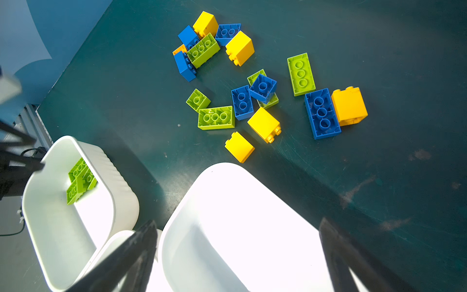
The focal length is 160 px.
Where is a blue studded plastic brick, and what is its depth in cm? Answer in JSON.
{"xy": [244, 111], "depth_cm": 27.2}
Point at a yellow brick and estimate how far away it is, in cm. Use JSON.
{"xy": [263, 123], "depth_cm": 24.7}
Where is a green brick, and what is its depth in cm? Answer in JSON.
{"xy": [302, 79], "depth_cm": 26.3}
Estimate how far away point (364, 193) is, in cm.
21.5
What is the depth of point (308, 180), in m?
0.239
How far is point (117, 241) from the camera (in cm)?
24.4
